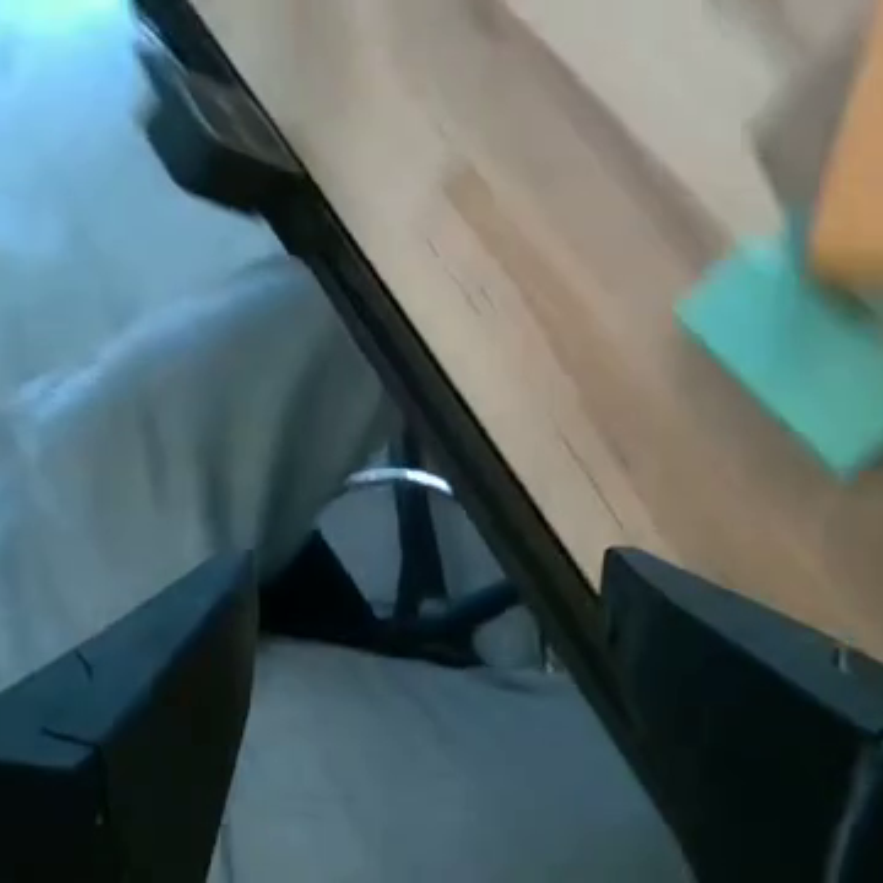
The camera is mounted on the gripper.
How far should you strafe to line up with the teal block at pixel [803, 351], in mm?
Right: 99 mm.
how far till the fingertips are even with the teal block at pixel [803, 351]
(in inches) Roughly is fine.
4 in.
